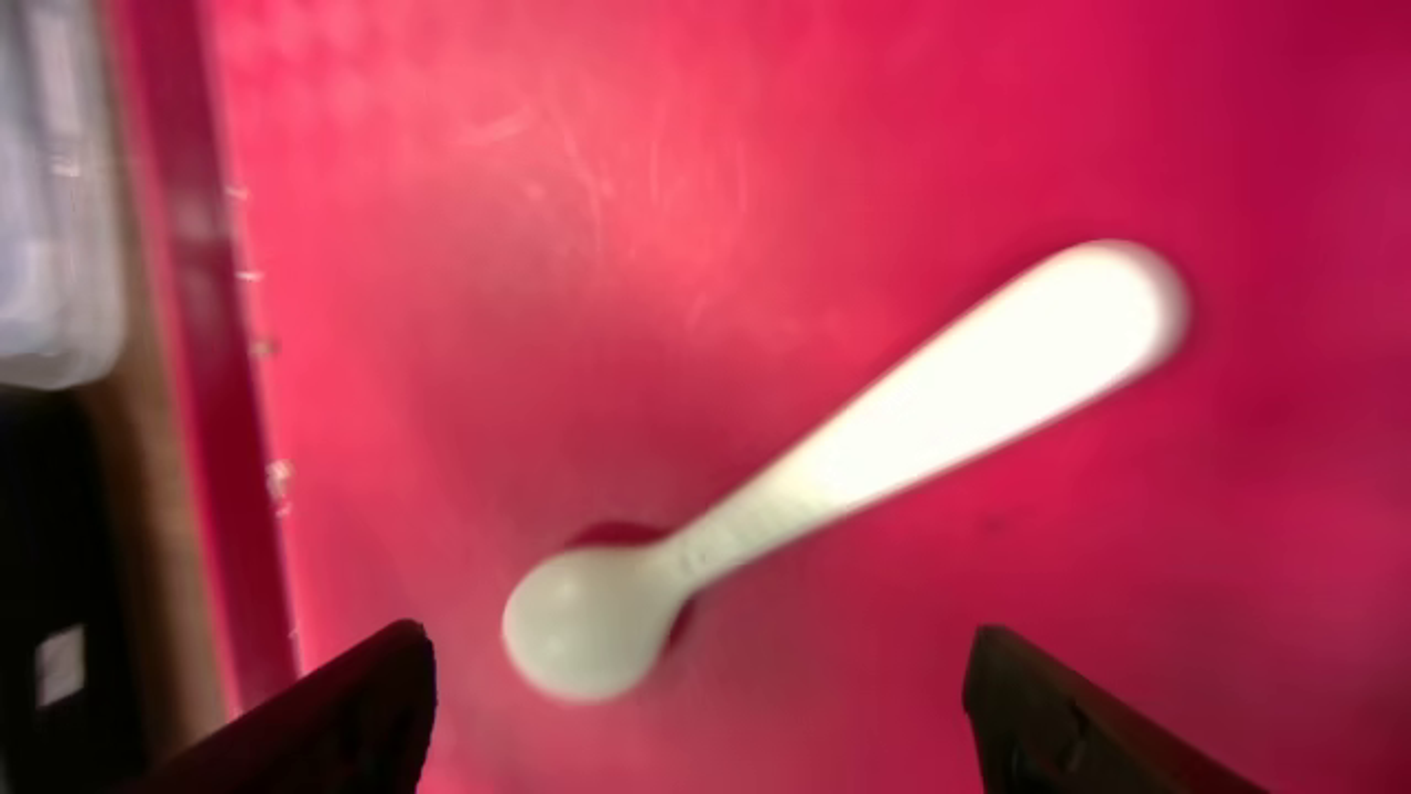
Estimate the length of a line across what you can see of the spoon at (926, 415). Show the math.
Physical span ≈ 15.7 cm
Edge pixels: (518, 667), (1169, 265)
Span in pixels = √((1169 − 518)² + (667 − 265)²) = 765 px
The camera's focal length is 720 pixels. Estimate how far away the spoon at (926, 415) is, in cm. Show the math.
Depth = focal length × physical span ÷ span in pixels = 720 × 15.7 ÷ 765 = 14.8 cm
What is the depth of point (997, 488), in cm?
12.7
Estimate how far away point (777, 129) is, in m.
0.131
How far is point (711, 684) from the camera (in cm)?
15.9
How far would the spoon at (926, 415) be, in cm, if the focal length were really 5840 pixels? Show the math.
Depth = focal length × physical span ÷ span in pixels = 5840 × 15.7 ÷ 765 = 119.9 cm
